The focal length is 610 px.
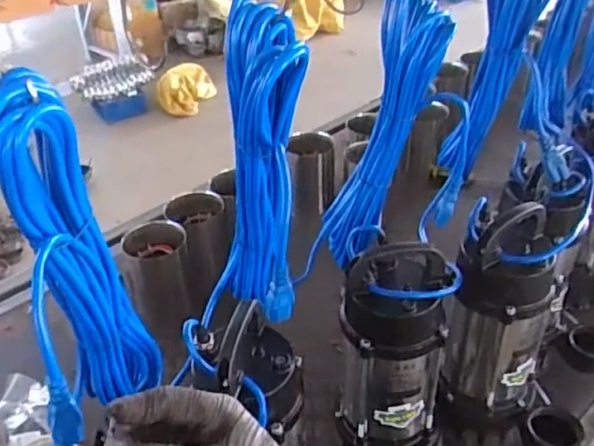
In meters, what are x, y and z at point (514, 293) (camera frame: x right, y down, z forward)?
(0.267, 0.088, 0.768)

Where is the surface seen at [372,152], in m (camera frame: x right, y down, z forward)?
(0.093, -0.088, 0.764)

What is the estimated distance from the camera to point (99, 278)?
0.516 metres

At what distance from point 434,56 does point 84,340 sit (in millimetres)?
470

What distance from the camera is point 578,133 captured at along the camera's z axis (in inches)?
41.25

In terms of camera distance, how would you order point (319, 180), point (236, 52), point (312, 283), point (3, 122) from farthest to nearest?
point (319, 180)
point (312, 283)
point (236, 52)
point (3, 122)

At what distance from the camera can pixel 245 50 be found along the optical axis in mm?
527

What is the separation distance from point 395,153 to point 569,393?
1.871 feet

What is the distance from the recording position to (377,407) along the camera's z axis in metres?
0.806

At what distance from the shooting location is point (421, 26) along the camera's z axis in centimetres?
67.1

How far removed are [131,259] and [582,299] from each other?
2.913 ft

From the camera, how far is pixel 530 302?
0.781 metres

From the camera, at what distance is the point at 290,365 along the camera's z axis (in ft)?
2.098

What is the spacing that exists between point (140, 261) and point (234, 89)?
70.7 cm

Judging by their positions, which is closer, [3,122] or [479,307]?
[3,122]

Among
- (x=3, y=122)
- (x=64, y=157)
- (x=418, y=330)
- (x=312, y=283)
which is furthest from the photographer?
(x=312, y=283)

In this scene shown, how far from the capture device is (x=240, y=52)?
530mm

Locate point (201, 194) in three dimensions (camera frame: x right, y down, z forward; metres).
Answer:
(-0.203, -0.061, 1.282)

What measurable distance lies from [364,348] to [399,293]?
78 mm

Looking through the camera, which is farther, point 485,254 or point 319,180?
point 319,180

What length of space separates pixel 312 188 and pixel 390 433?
0.702 meters

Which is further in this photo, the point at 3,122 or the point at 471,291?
the point at 471,291

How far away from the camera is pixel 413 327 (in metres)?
0.729
